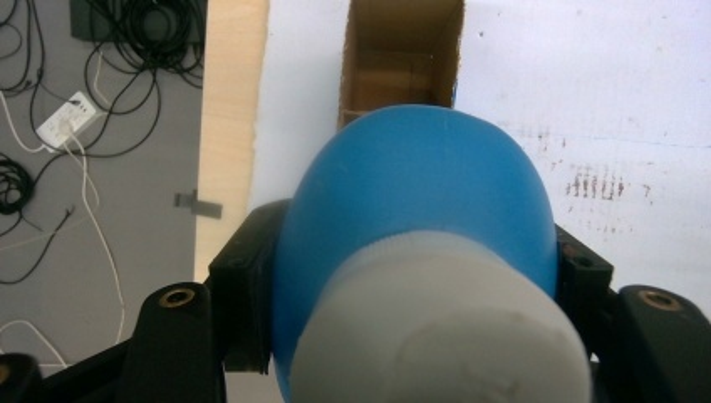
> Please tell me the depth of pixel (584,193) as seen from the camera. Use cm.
Maybe 47.5 cm.
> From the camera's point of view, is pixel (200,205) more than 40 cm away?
yes
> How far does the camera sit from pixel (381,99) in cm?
Its depth is about 47.7 cm.
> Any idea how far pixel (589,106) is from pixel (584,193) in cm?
I'd say 11.2 cm.
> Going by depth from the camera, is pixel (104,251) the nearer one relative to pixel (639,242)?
no
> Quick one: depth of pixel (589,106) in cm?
46.2 cm or so.
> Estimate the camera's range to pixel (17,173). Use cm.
It's 124.7 cm away.
